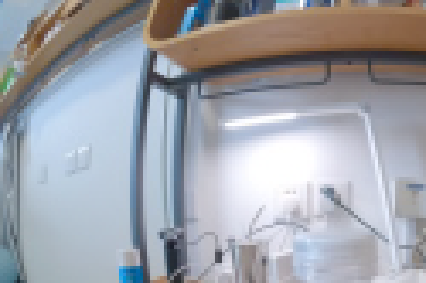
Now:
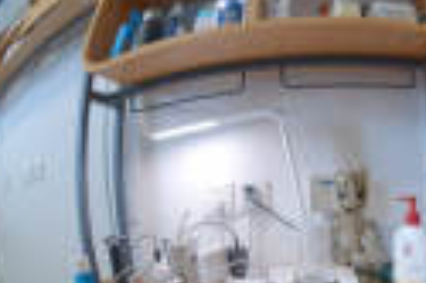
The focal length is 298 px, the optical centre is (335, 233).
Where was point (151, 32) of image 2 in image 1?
[226, 12]
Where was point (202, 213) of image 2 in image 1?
[273, 213]
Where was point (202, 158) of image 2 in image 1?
[276, 154]
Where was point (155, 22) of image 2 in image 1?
[229, 3]
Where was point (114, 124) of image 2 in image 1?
[175, 112]
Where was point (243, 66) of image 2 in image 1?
[326, 57]
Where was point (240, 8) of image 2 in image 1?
out of view
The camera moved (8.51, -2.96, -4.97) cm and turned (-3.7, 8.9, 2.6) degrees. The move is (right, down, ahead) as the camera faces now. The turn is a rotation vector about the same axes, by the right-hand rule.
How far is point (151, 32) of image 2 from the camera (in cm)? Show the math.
Match in image 1: (226, 12)
Lens distortion: too large to triangulate
Estimated depth ≈ 41.8 cm
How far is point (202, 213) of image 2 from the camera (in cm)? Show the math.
Match in image 1: (273, 213)
Lens distortion: too large to triangulate
Estimated depth ≈ 71.3 cm
